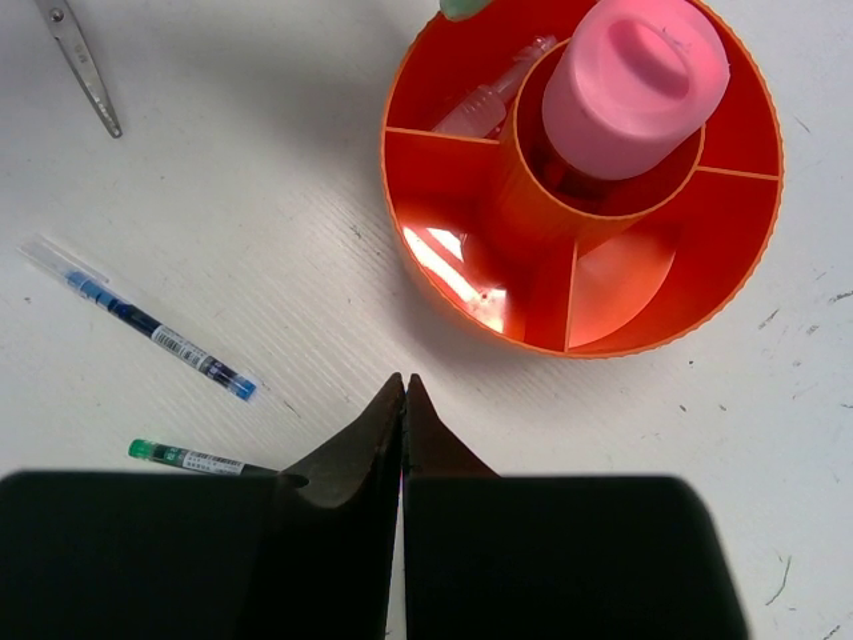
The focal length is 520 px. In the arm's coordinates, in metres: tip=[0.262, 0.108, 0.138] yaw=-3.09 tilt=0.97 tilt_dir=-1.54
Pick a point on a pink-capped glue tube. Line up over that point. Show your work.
Pink-capped glue tube: at (637, 80)
Going straight down, the gripper lands at: (408, 379)
Error right in the image ≈ 0.057 m
Error up in the image ≈ 0.076 m
Image right, in the arm's axes = (cos(yaw), sin(yaw)) = (cos(-3.09), sin(-3.09)) = (-0.999, -0.052)
Image up, in the arm's axes = (-sin(yaw), cos(yaw)) = (0.052, -0.999)
Move = error right × image right + error up × image up = 0.057 × (-0.999, -0.052) + 0.076 × (0.052, -0.999) = (-0.053, -0.079) m
Goal = tip + move = (0.262, 0.108) + (-0.053, -0.079) = (0.209, 0.029) m
Distance to move = √((-0.053)² + (-0.079)²) = 0.095 m
Lined up before the move (within 0.02 m)? 0.095 ≥ 0.02, so no
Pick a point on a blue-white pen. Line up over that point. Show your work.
Blue-white pen: at (77, 276)
Going straight down, the gripper lands at: (408, 379)
Error right in the image ≈ -0.173 m
Error up in the image ≈ 0.052 m
Image right, in the arm's axes = (cos(yaw), sin(yaw)) = (cos(-3.09), sin(-3.09)) = (-0.999, -0.052)
Image up, in the arm's axes = (-sin(yaw), cos(yaw)) = (0.052, -0.999)
Move = error right × image right + error up × image up = -0.173 × (-0.999, -0.052) + 0.052 × (0.052, -0.999) = (0.176, -0.043) m
Goal = tip + move = (0.262, 0.108) + (0.176, -0.043) = (0.438, 0.065) m
Distance to move = √(0.176² + (-0.043)²) = 0.181 m
Lined up before the move (within 0.02 m)? 0.181 ≥ 0.02, so no
